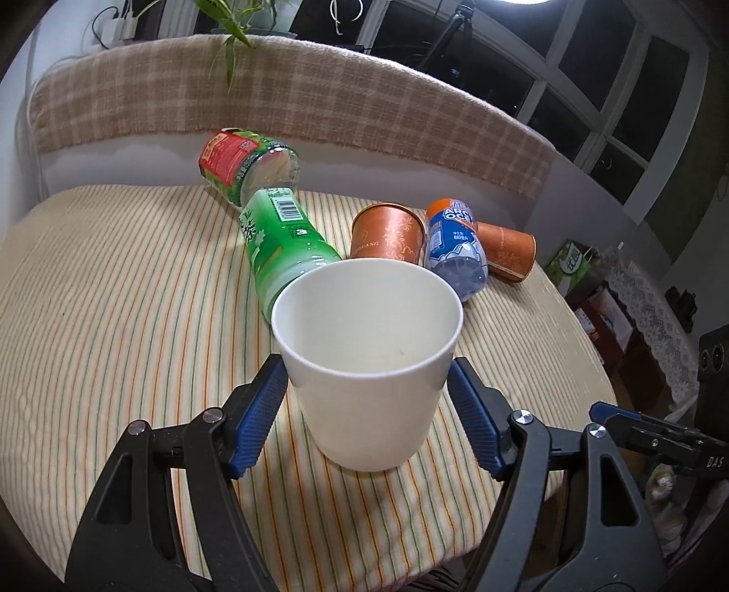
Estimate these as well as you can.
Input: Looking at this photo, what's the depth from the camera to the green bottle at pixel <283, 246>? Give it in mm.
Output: 179 millimetres
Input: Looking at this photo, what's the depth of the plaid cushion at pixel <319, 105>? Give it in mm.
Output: 296 millimetres
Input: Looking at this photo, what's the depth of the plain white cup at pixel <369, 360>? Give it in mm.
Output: 156 millimetres
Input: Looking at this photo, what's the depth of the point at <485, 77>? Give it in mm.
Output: 940 millimetres
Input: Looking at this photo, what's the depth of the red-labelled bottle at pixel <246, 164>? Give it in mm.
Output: 221 millimetres
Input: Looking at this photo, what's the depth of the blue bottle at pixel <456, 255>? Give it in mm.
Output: 250 millimetres
